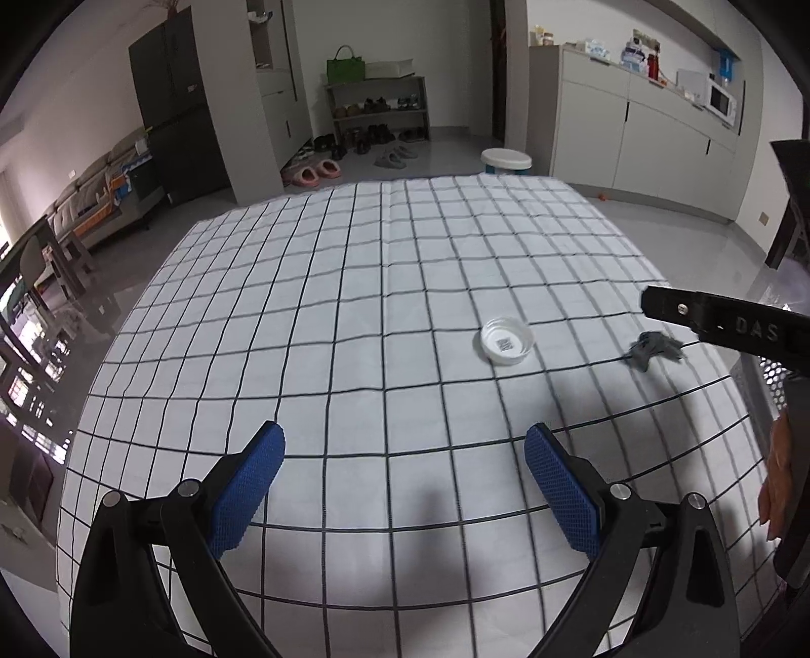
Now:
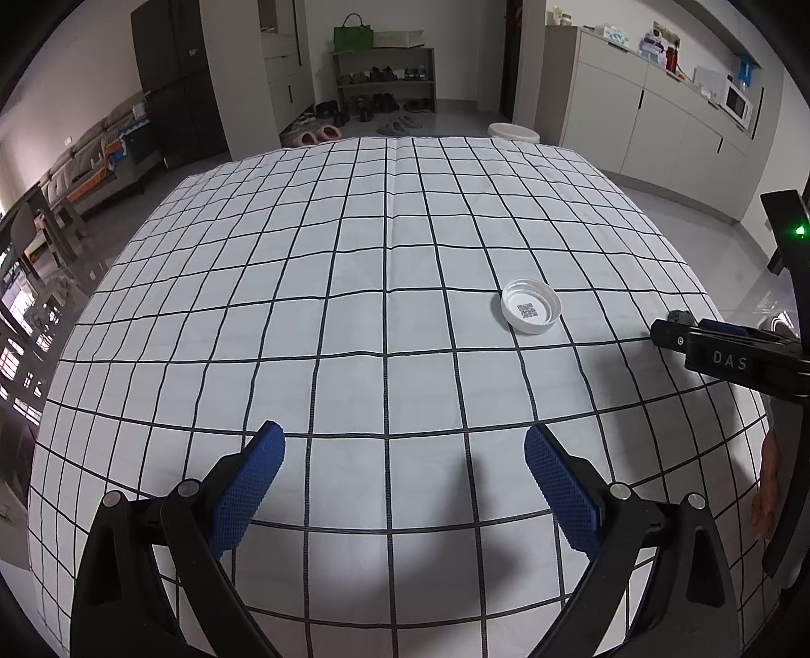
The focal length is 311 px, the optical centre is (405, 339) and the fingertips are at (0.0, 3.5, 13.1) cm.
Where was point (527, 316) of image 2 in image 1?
[504, 349]
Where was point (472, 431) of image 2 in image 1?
[456, 448]
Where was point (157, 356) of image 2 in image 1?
[188, 394]
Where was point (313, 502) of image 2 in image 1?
[328, 509]
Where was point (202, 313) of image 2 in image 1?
[226, 356]
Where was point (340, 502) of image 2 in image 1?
[349, 509]
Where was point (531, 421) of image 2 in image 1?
[507, 439]
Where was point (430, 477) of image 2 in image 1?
[422, 485]
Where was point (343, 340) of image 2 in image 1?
[349, 378]
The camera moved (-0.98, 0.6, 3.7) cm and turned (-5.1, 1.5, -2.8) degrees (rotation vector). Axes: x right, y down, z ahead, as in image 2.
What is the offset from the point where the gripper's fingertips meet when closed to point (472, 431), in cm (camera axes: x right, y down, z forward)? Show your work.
Match in image 1: (456, 448)
Lens distortion: small
With the camera's turn undone = (456, 448) rotated by (5.1, -1.5, 2.8) degrees = (442, 420)
Disparity in x = 442 - 472 = -30 px
Pixels from centre = 442 - 405 = 37 px
Depth = (focal length · move right - pixels from centre · move ahead) / disparity = (311 · (-0.98) - 37 · 3.7) / (-30) = (-304.78 - 136.9) / (-30) = -441.68 / (-30) = 14.7 cm
Right of the camera ≈ 3.3 cm
Down from the camera ≈ 4.6 cm
Offset = (right, down, depth) - fingertips = (3.3, 4.6, 14.7) - (0.0, 3.5, 13.1) = (3.3, 1.1, 1.6) cm
Between the fingers? maybe
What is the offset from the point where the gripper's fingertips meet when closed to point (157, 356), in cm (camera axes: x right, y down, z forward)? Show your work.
Match in image 1: (188, 394)
Lens distortion: too large to triangulate
Estimated depth ≈ 17.3 cm
Right of the camera ≈ -18.0 cm
Down from the camera ≈ 1.3 cm
Offset = (right, down, depth) - fingertips = (-18.0, 1.3, 17.3) - (0.0, 3.5, 13.1) = (-18.0, -2.2, 4.2) cm
Between the fingers? no
